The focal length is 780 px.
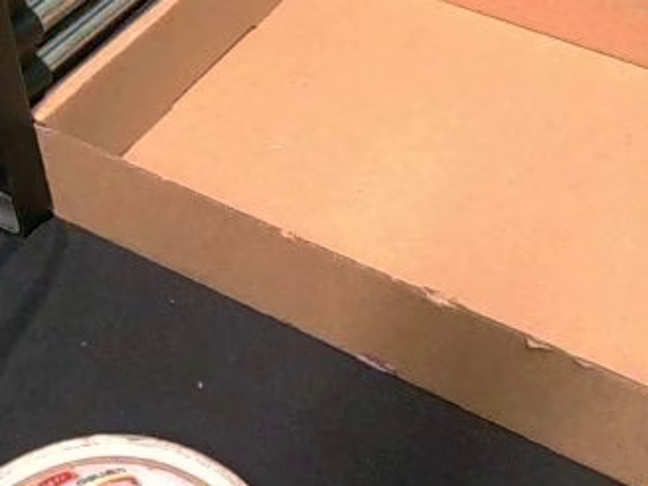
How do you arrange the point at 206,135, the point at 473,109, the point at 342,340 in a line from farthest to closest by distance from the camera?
the point at 473,109 > the point at 206,135 > the point at 342,340

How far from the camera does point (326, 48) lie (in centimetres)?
32.9

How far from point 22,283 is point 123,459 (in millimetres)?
73

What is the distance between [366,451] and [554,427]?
0.049m

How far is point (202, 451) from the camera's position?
198 millimetres

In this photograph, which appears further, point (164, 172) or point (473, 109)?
point (473, 109)

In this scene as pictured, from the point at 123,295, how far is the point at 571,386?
0.128 metres

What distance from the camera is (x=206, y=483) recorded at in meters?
0.185

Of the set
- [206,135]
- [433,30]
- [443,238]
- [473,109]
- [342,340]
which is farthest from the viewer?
[433,30]

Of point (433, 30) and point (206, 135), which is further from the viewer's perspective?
point (433, 30)

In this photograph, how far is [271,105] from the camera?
0.300 meters

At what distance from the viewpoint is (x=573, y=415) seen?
197 millimetres

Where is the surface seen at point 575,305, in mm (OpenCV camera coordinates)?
(77, 20, 245)

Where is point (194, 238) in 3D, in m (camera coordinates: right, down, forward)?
(-0.037, -0.001, 0.224)

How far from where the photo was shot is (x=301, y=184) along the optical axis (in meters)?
0.271

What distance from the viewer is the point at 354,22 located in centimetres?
34.4

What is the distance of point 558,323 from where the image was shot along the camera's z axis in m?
0.240

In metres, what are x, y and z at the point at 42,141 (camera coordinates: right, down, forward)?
(-0.083, -0.030, 0.227)

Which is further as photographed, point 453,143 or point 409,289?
point 453,143

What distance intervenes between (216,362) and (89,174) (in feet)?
0.219

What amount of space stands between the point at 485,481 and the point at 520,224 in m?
0.098

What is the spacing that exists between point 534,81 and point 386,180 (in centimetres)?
9.0

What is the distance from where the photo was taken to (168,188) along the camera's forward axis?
214 mm
